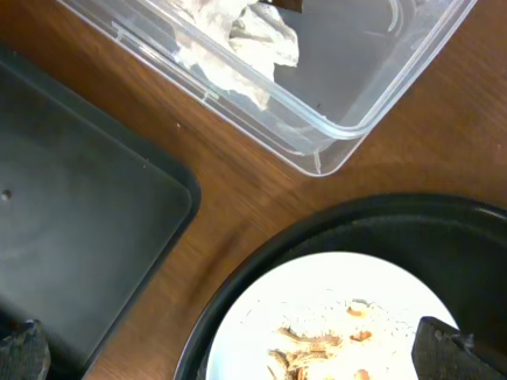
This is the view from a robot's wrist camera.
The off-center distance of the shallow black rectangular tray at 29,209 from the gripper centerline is 159 millimeters left.
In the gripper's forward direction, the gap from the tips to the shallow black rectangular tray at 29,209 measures 190 millimeters.
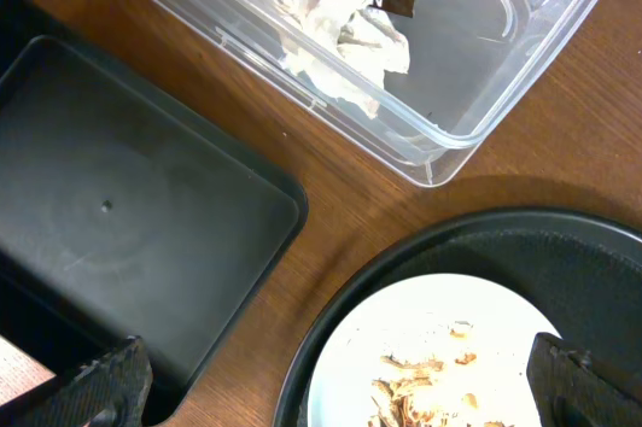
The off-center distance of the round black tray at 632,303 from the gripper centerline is 216 millimeters right.
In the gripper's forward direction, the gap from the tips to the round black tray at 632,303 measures 161 millimeters.
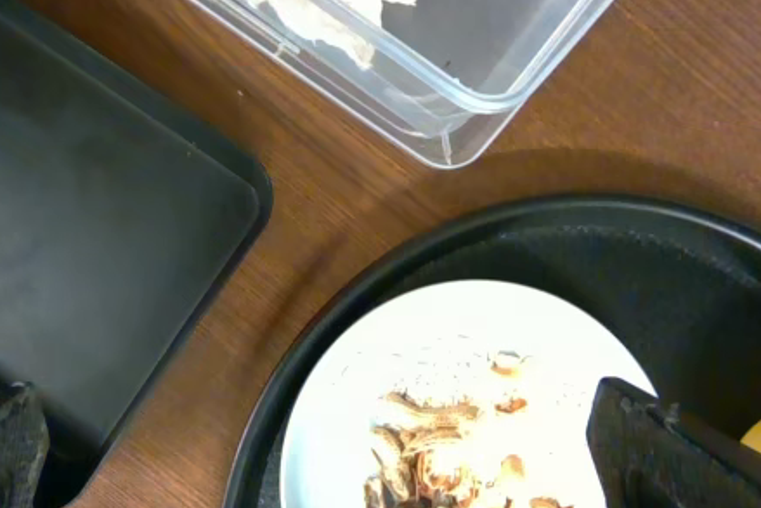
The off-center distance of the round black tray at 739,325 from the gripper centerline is 216 millimeters right.
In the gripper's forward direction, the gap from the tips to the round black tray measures 164 millimeters.
